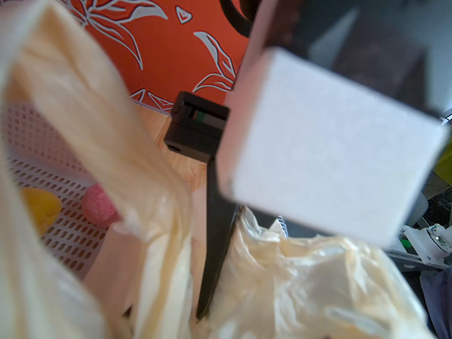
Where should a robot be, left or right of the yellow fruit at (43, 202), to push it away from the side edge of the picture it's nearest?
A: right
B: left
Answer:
B
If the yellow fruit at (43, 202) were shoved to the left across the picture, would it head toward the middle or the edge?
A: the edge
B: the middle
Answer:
A
